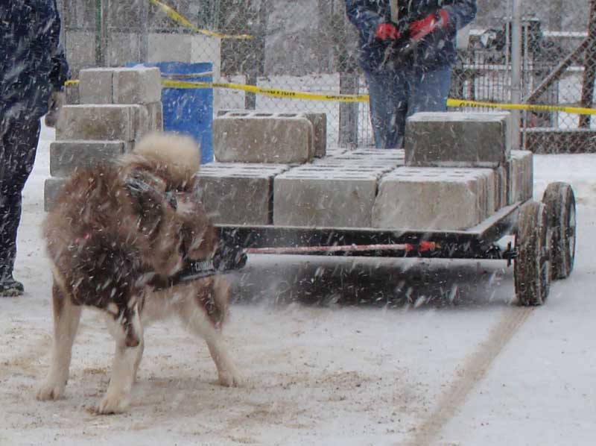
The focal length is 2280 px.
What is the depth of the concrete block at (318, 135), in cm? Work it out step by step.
Opposite edges: (314, 112), (324, 156)
Real size ≈ 29.7 cm
Size in pixels = √((324 - 314)² + (156 - 112)²) = 45 px
Depth = focal length × real size / size in pixels = 2280 × 29.7 / 45 = 1504.8 cm
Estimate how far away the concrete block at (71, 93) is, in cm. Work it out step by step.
Opposite edges: (72, 84), (72, 104)
Real size ≈ 25.6 cm
Size in pixels = 104 - 84 = 20 px
Depth = focal length × real size / size in pixels = 2280 × 25.6 / 20 = 2918.4 cm
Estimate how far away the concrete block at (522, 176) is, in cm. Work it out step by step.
Opposite edges: (522, 150), (522, 202)
Real size ≈ 34.7 cm
Size in pixels = 202 - 150 = 52 px
Depth = focal length × real size / size in pixels = 2280 × 34.7 / 52 = 1521.5 cm
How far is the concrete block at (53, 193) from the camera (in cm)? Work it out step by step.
Opposite edges: (64, 177), (45, 211)
Real size ≈ 31.2 cm
Size in pixels = √((64 - 45)² + (211 - 177)²) = 39 px
Depth = focal length × real size / size in pixels = 2280 × 31.2 / 39 = 1824.0 cm
